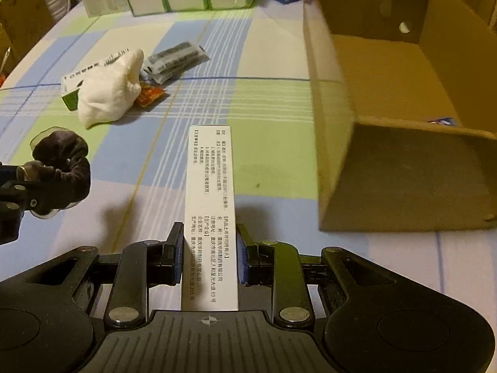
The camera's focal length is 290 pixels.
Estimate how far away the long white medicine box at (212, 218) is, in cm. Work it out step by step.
True size ≈ 2.3 cm
Endpoints: (184, 218), (235, 218)
Size in pixels = 235 - 184 = 51 px
Depth = focal length × true size / size in pixels = 290 × 2.3 / 51 = 13.1 cm
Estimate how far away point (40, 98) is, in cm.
43.2
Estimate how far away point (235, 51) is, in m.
0.412
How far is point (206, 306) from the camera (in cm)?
10.9
